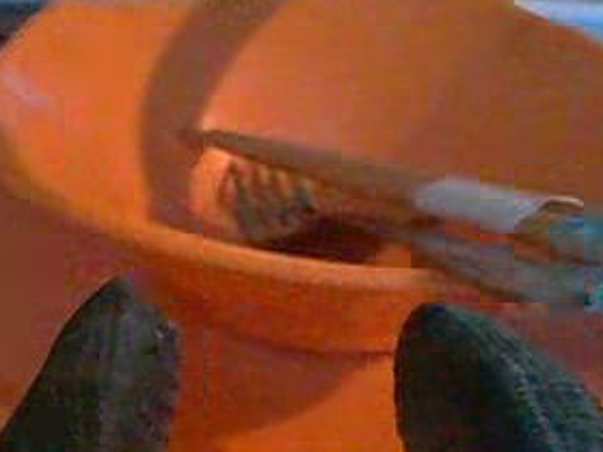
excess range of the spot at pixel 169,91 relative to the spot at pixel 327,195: 3.6 centimeters.
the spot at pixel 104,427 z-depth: 7.1 centimeters.
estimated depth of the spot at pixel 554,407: 7.5 centimeters.
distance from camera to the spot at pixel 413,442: 9.6 centimeters.
